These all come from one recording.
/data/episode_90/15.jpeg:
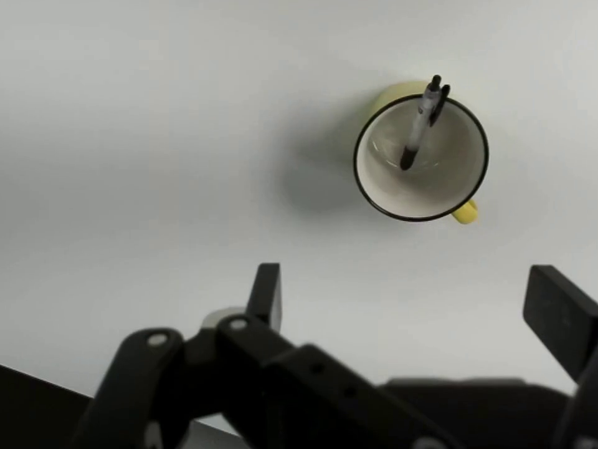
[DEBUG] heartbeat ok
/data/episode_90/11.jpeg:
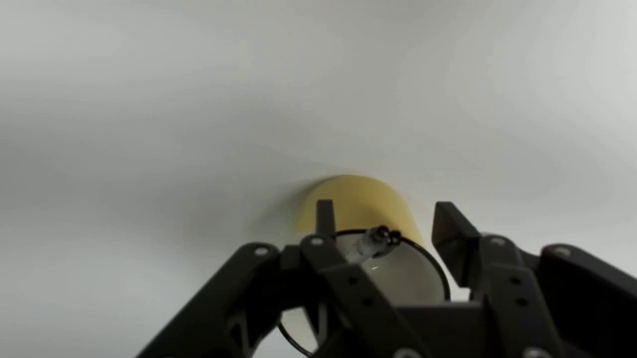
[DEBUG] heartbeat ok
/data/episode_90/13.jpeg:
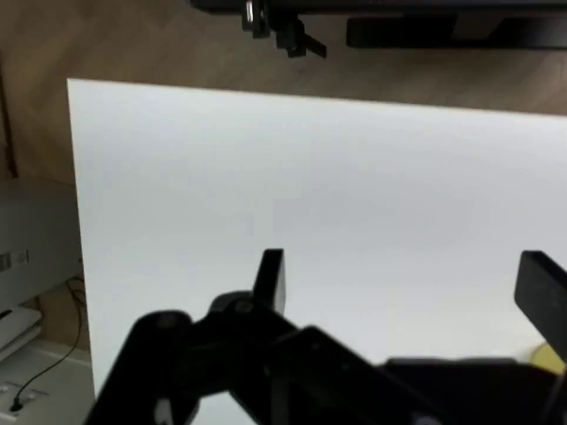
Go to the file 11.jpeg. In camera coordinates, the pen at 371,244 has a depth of 0.170 metres.
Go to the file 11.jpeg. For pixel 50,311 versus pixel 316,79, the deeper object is pixel 50,311.
